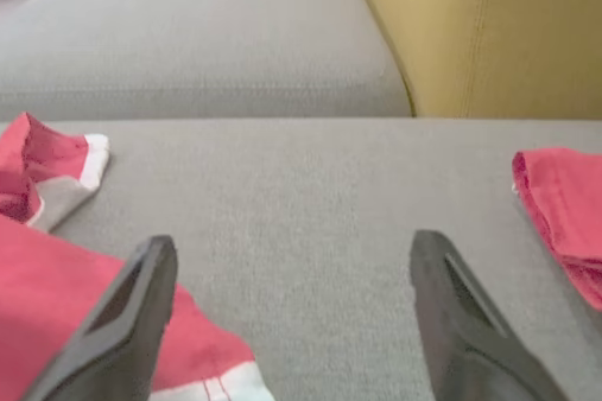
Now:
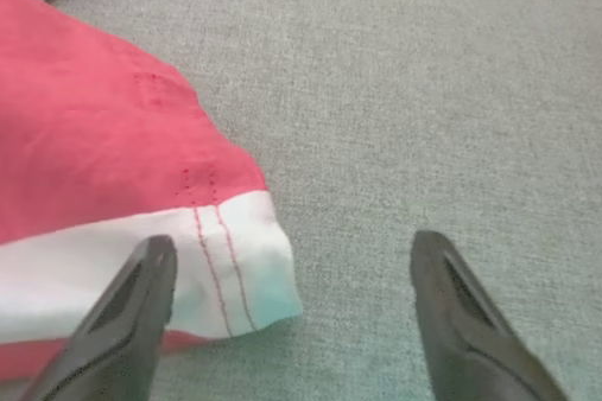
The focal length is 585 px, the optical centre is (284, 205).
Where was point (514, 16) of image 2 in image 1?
[432, 192]
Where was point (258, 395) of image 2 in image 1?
out of view
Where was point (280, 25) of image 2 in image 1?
[243, 225]
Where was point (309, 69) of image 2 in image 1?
[267, 259]
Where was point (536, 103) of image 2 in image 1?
hidden
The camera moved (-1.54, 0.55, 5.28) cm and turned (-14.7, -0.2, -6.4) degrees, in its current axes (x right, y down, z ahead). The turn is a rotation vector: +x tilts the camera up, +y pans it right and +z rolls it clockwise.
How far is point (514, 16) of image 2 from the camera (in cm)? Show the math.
In image 1: (432, 192)
Lens distortion: small
With the camera's turn undone = (432, 192) rotated by (14.7, 0.2, 6.4) degrees = (449, 56)
Disparity in x = 449 - 514 = -65 px
Pixels from centre = 449 - 284 = 165 px
Depth = (focal length * move right - pixels from centre * move ahead) / disparity = (585 * (-1.54) - 165 * 5.28) / (-65) = (-900.9 - 871.2) / (-65) = -1772.1 / (-65) = 27.3 cm
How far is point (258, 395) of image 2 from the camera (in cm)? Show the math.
In image 1: out of view, so can't triangulate
Depth ~ 14.0 cm
